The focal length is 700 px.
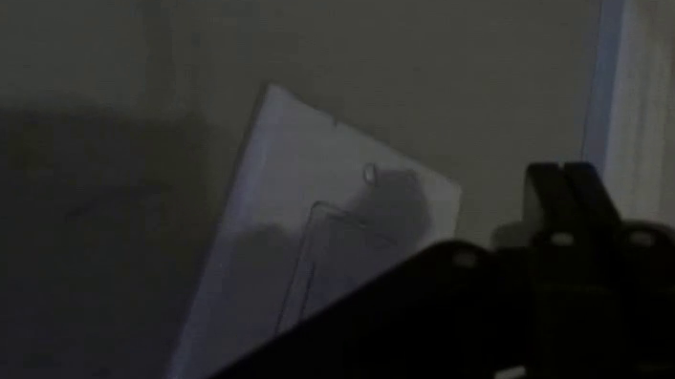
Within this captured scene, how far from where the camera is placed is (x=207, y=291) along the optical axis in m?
0.203

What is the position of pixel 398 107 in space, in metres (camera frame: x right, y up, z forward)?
(0.021, 0.029, 0.244)

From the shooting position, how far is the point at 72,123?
19.0 cm

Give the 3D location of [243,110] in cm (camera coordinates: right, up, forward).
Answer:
(-2.7, 2.4, 21.5)

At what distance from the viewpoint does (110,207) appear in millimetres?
192

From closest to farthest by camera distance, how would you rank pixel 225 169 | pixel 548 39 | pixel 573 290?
pixel 573 290, pixel 225 169, pixel 548 39

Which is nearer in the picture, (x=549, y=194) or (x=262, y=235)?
(x=549, y=194)

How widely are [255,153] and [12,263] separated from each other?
6.8 centimetres

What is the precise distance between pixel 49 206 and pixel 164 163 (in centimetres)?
3.0

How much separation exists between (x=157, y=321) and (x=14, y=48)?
78 millimetres

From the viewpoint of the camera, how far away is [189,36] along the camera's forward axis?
0.209m

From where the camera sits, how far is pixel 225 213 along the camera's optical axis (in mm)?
208

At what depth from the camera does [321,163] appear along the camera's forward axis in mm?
226

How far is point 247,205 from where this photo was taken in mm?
212

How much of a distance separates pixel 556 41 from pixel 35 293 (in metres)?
0.219

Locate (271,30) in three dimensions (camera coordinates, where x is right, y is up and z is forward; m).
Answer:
(-0.020, 0.050, 0.222)

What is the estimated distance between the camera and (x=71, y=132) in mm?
190

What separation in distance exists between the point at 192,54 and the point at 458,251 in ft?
0.393

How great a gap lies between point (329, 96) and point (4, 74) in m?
0.091

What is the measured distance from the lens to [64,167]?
0.618 ft

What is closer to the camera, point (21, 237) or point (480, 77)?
point (21, 237)

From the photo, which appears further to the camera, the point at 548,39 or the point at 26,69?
the point at 548,39

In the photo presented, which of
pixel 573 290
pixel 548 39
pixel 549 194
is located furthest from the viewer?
pixel 548 39
